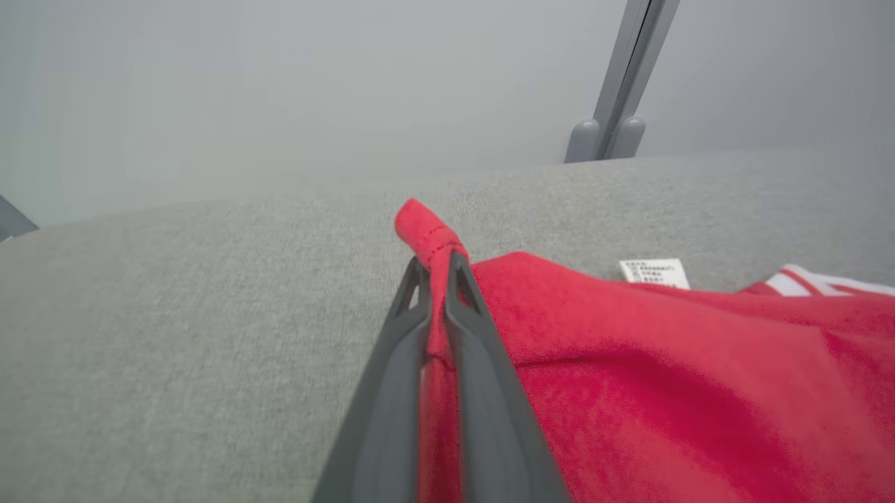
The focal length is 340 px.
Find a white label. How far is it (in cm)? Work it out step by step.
Pixel: (660, 271)
Edges: (620, 266), (684, 274)
Size in pixels = √((684 - 620)² + (274 - 266)²) = 64 px
Actual size ≈ 2.7 cm
Distance from the camera = focal length · actual size / size in pixels = 340 · 2.7 / 64 = 14.3 cm
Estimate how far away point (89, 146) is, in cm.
46.9
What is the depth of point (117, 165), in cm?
49.8
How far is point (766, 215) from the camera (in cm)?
18.4
